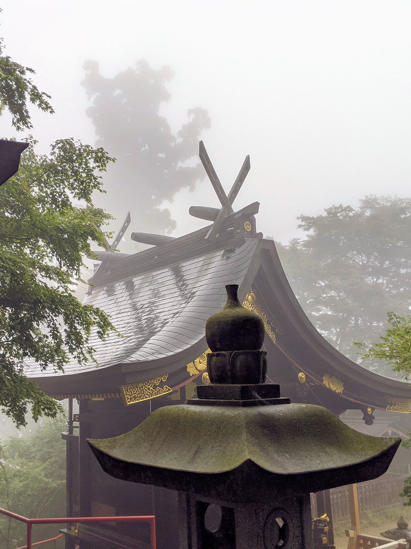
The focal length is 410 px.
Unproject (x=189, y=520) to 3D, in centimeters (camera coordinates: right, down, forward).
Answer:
(-8, 116, 195)

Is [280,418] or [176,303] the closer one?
[280,418]

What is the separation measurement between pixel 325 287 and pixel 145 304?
2398 centimetres

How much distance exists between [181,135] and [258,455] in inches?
2556

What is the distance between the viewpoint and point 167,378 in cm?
489

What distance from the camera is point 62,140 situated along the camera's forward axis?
15.8ft

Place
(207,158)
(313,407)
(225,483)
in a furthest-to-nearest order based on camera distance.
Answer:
1. (207,158)
2. (313,407)
3. (225,483)

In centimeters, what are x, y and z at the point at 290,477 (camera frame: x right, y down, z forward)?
(32, 77, 157)

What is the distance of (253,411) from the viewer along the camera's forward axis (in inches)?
68.2

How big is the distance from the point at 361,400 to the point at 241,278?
3.14 meters

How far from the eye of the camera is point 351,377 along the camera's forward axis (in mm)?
6445

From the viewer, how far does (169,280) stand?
24.2 ft

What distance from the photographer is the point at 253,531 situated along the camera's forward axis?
1.67m

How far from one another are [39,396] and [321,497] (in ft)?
17.4

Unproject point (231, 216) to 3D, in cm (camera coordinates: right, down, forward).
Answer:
(43, -95, 682)

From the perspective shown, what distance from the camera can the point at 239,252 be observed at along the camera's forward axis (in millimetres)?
6258

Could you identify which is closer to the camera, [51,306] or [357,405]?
[51,306]

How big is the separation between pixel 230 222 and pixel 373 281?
26.4 meters

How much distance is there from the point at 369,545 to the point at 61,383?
614cm

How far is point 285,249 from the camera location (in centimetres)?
3359

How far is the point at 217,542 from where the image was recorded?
1.95m

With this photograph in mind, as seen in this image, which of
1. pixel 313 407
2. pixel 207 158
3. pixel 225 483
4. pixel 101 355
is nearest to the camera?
pixel 225 483

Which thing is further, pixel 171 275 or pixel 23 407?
pixel 171 275
